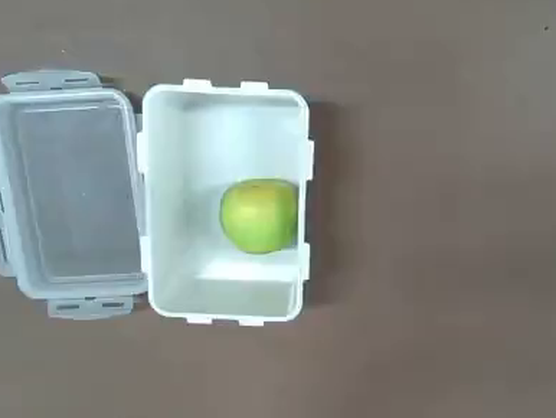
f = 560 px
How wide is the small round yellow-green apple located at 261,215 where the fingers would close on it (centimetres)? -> 7.4 cm.
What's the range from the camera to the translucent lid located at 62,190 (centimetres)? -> 61.9 cm.
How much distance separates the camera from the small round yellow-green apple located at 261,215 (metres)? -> 0.519 m.
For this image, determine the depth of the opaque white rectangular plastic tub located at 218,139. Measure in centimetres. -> 60.6 cm.
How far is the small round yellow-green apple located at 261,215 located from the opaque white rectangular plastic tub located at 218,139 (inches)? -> 5.4 in.
